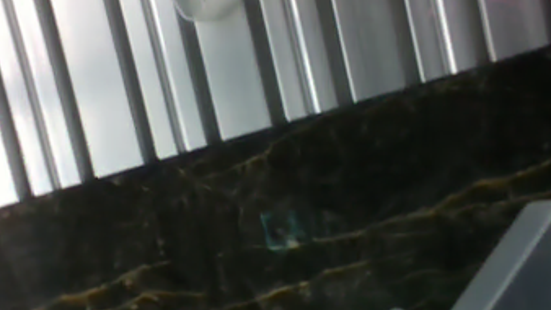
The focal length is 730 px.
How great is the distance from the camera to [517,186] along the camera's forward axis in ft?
1.411

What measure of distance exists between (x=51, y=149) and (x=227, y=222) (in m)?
0.115

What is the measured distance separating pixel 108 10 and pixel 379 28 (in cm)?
15.8

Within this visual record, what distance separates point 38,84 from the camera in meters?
0.432

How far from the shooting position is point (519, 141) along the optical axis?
0.428 meters

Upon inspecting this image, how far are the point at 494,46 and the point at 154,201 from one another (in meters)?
0.216

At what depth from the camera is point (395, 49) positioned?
0.426m

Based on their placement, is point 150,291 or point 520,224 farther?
point 150,291

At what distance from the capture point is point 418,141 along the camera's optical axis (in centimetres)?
42.9

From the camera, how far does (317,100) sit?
42.9 centimetres

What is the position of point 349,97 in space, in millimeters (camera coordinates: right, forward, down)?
(43, 429, -33)

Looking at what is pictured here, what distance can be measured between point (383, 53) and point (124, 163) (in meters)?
0.165

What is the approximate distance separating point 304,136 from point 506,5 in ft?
0.439

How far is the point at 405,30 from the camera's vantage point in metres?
0.425

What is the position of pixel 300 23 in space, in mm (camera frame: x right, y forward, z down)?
(14, 426, -76)

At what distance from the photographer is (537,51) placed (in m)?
0.424

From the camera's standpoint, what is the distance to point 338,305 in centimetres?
43.9

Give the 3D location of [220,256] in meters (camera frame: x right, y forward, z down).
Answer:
(-0.033, 0.438, 0.061)

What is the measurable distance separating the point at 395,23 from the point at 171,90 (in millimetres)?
134
